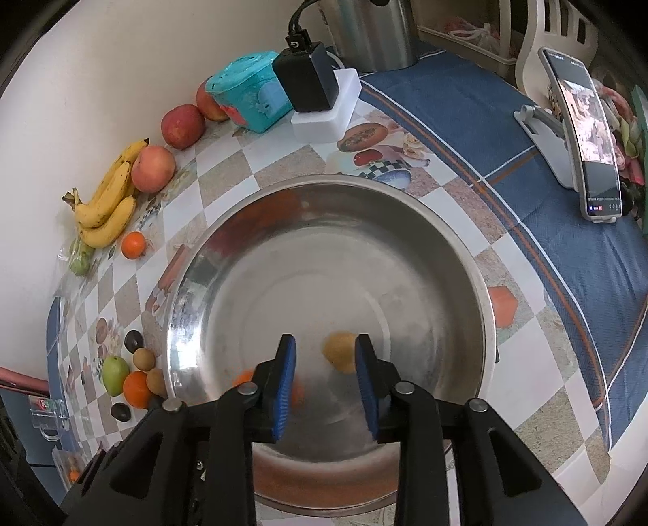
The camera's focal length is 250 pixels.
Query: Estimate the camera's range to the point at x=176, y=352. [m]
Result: 0.174 m from the camera.
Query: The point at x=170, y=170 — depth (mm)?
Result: Approximately 286 mm.
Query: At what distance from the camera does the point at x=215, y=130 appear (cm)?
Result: 30.5 cm from the camera.
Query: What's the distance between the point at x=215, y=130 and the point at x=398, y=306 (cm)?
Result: I get 35.5 cm.
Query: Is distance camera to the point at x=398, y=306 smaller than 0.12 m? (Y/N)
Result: N.
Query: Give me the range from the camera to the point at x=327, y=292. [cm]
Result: Estimated at 17.9 cm.
